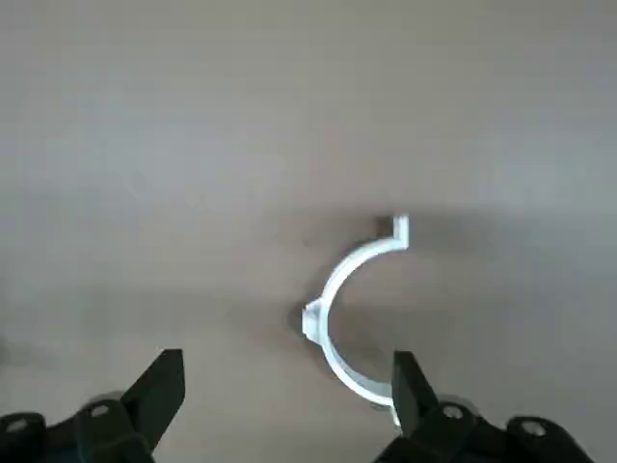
(1) Could you tell me how far apart pixel 63,347 and pixel 560,79 really are? Use m. Format: JSON
Solution: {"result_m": 0.404}
(2) Pixel 63,347 is less than 0.1m from camera, true? Format: JSON
Solution: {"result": false}
(3) I need to know if pixel 226,440 is closer than 0.7m to the camera. Format: JSON
Solution: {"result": true}
